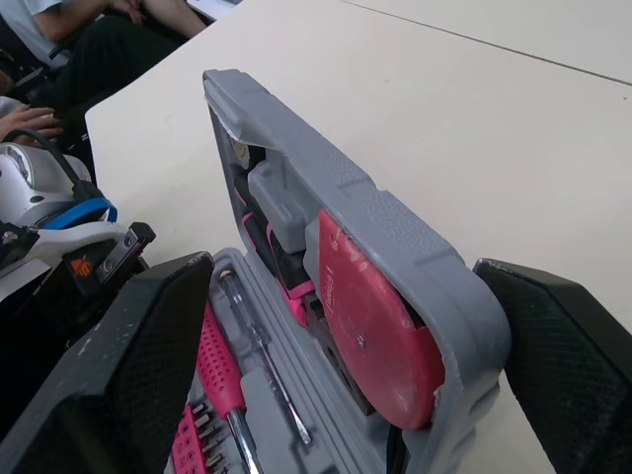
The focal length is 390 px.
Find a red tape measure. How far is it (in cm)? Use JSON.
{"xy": [380, 326], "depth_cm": 8.5}
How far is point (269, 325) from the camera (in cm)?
23.2
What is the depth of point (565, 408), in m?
0.066
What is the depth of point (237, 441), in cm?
20.0
